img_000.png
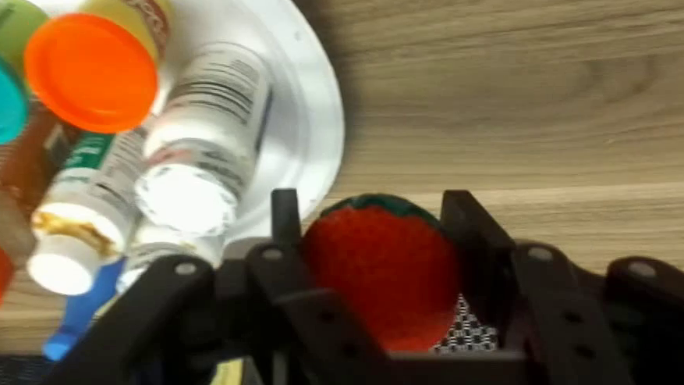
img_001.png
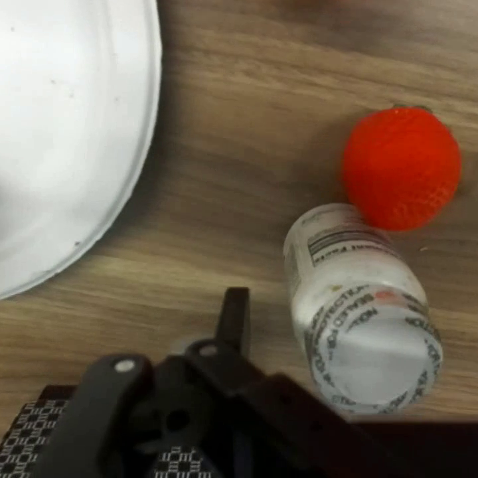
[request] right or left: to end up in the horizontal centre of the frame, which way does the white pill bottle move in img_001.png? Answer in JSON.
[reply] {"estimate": "left"}
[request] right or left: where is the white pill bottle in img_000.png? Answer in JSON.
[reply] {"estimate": "left"}
